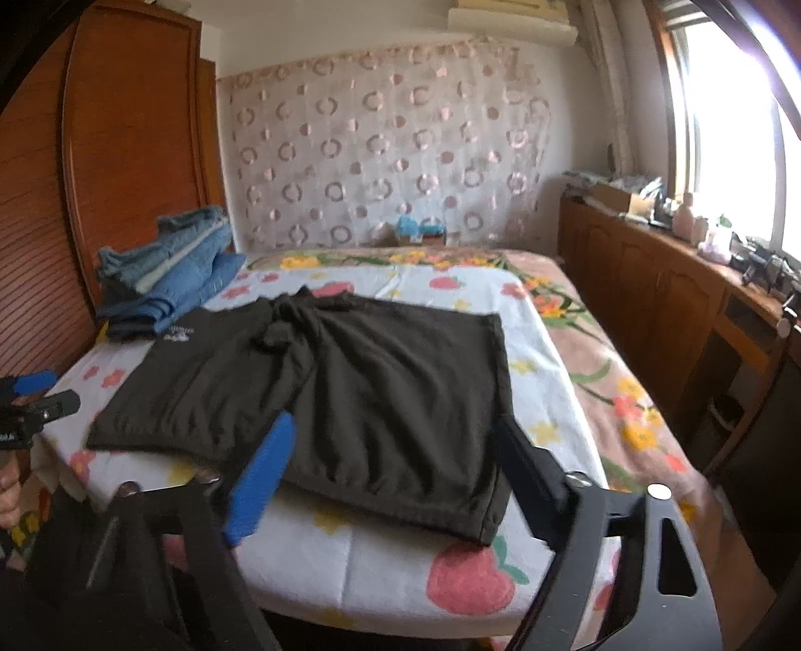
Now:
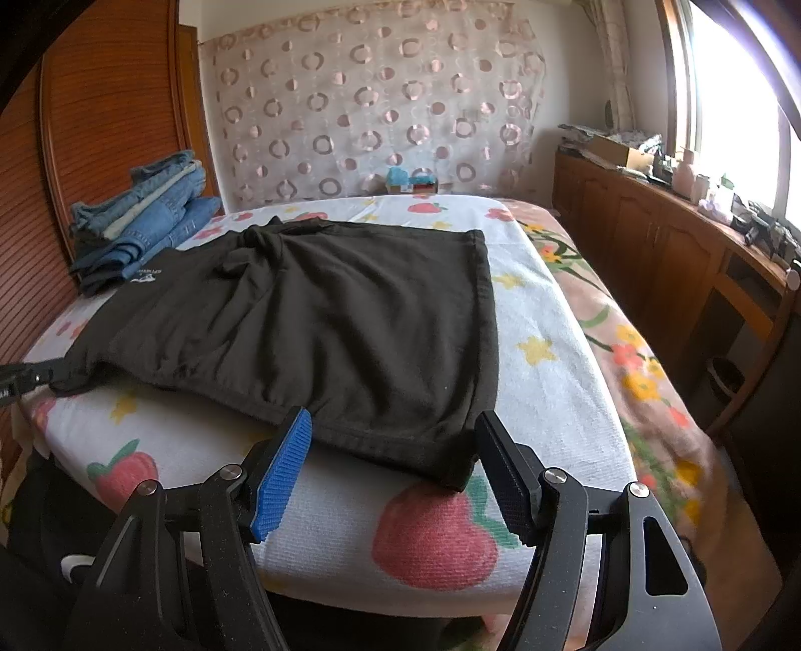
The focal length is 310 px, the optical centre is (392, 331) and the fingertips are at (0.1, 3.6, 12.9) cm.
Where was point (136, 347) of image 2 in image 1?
[187, 418]
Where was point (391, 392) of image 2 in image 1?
[434, 476]
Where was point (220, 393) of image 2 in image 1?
[289, 474]
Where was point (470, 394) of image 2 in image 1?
[494, 477]
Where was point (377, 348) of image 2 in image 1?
[420, 437]
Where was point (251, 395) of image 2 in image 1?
[318, 477]
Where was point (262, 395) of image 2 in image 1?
[328, 476]
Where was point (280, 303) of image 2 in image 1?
[328, 388]
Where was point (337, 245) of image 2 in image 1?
[371, 327]
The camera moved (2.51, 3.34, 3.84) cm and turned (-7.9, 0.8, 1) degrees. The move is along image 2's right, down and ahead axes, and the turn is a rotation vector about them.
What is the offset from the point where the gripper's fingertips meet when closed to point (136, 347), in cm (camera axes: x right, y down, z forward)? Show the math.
In image 1: (187, 418)
Lens distortion: too large to triangulate
Estimated depth: about 18.3 cm
Right of the camera: about -20.4 cm
Down from the camera: about 1.3 cm
Offset = (right, down, depth) - fingertips = (-20.4, 1.3, 18.3) - (0.1, 3.6, 12.9) = (-20.5, -2.3, 5.4) cm
Would the fingertips close on that exact spot? no
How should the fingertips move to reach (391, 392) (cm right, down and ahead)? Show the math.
In image 1: (434, 476)
Lens distortion: too large to triangulate
Estimated depth: about 14.3 cm
Right of the camera = (x - centre x) * depth / focal length = (391 - 392) * 14.3 / 310 = 0.0 cm
Down from the camera = (y - centre y) * depth / focal length = (392 - 331) * 14.3 / 310 = 2.8 cm
Offset = (right, down, depth) - fingertips = (0.0, 2.8, 14.3) - (0.1, 3.6, 12.9) = (-0.1, -0.8, 1.4) cm
Would the fingertips close on that exact spot? no
